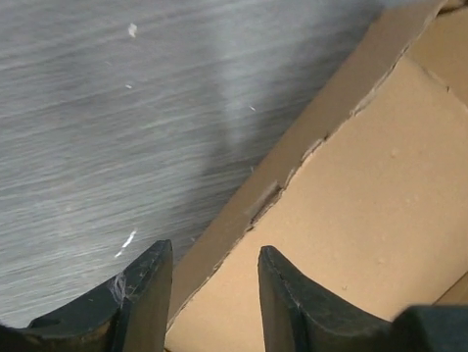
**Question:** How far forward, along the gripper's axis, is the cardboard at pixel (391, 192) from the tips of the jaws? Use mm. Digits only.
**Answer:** 80

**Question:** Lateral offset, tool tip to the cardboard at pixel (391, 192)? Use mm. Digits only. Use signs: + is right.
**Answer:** 115

